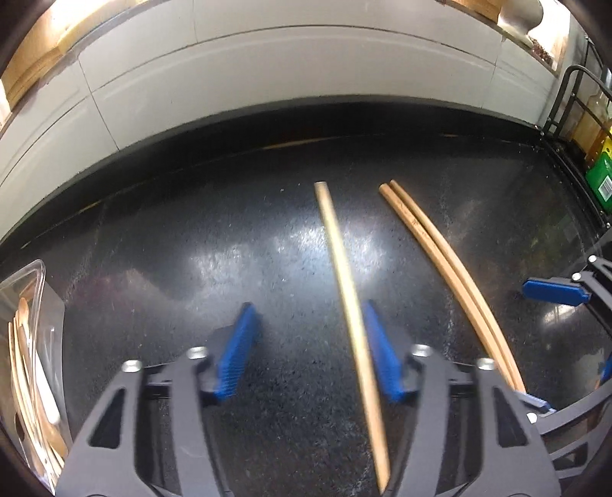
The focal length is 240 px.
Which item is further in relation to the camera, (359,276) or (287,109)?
(287,109)

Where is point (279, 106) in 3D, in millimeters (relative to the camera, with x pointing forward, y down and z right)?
(184, -127, -25)

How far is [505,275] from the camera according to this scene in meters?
0.13

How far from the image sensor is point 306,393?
0.10 m

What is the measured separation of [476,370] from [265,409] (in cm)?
10.0

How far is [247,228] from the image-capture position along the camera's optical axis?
159mm

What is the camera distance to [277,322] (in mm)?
125

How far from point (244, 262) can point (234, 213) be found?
0.04m

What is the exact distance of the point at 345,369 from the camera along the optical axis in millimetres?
111

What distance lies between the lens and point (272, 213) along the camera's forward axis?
6.54 inches

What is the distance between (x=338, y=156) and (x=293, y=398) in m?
0.19

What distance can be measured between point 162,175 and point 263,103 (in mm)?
123

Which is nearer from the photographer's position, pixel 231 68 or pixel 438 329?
pixel 438 329

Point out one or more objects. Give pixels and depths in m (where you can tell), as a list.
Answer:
- single wooden chopstick (337, 245): 0.149 m
- green box (601, 180)
- clear plastic tray (34, 275)
- black wire rack (574, 96)

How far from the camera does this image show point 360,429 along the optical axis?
0.09m

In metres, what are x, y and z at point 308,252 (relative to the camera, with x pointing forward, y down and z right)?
(0.149, 0.002, 0.001)

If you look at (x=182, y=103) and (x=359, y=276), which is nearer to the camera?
(x=359, y=276)

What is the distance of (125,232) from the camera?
0.16 m
